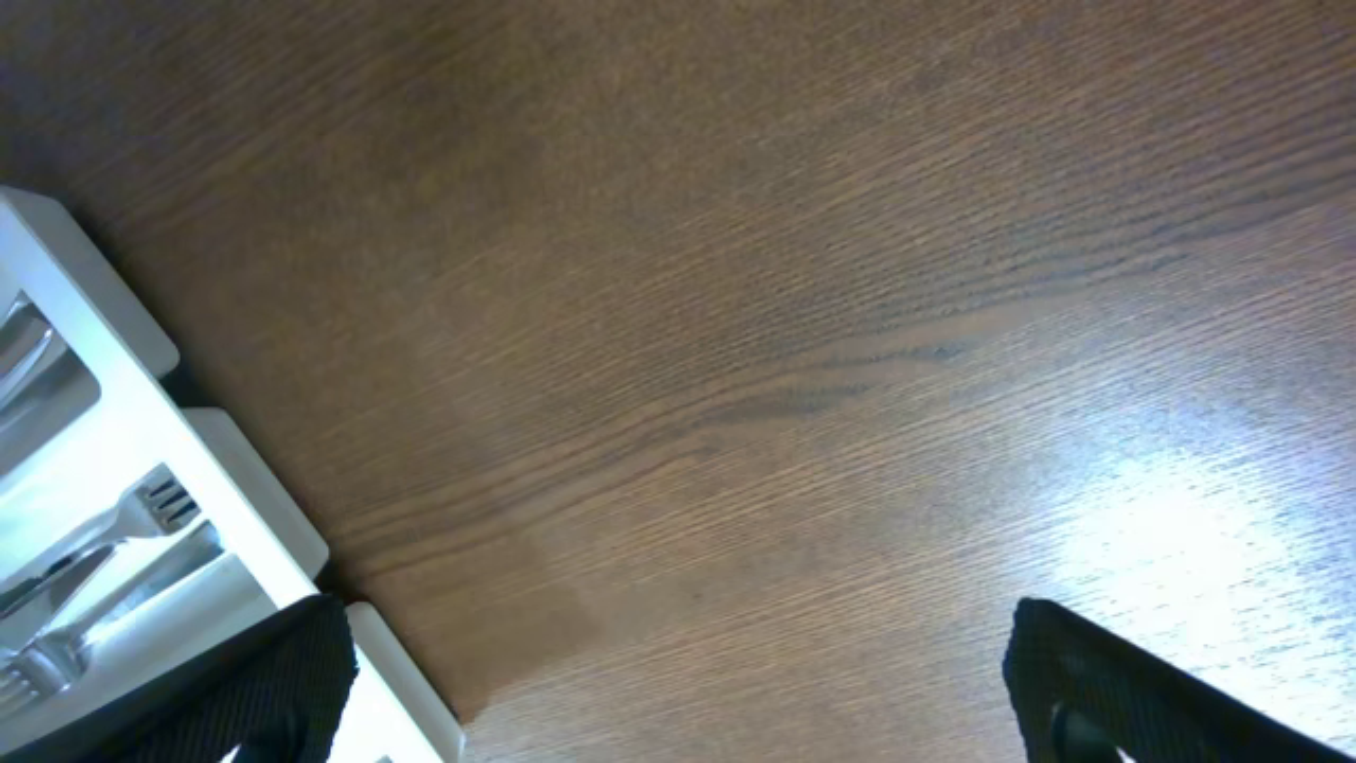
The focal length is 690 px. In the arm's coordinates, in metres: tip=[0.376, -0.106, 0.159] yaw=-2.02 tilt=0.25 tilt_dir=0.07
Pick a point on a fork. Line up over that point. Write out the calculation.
Fork: at (49, 666)
Spot straight below the gripper: (730, 378)
Offset right in the picture ≈ -0.323 m
Offset up in the picture ≈ -0.150 m
Picture right, in the arm's axes = (cos(yaw), sin(yaw)) = (cos(-2.02), sin(-2.02)) = (-0.434, -0.901)
Picture up, in the arm's axes = (-sin(yaw), cos(yaw)) = (0.901, -0.434)
Move = offset right * picture right + offset up * picture up = -0.323 * (-0.434, -0.901) + (-0.150) * (0.901, -0.434) = (0.005, 0.356) m
Target = tip + move = (0.376, -0.106) + (0.005, 0.356) = (0.381, 0.250) m
Length of the move = sqrt(0.005^2 + 0.356^2) = 0.356 m
Lined up to begin with (within 0.02 m)? 0.356 >= 0.02, so no
